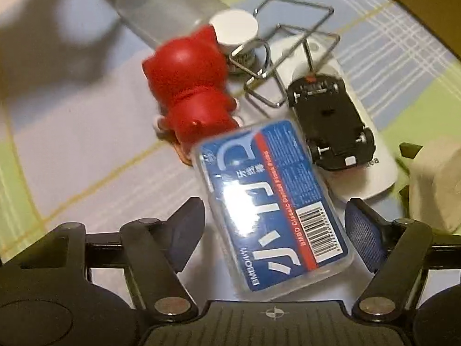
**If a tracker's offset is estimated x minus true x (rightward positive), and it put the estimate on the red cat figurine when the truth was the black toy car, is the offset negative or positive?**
Negative.

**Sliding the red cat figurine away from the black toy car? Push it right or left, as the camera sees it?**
Left.

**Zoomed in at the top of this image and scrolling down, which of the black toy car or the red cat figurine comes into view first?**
The red cat figurine.

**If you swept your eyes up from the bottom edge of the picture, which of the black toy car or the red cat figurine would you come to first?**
The black toy car.

